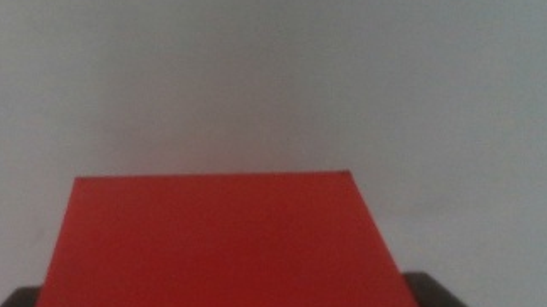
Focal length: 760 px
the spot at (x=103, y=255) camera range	0.110 m
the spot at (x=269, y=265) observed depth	0.109 m
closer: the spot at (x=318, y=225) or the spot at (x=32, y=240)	the spot at (x=318, y=225)
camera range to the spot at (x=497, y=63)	0.173 m
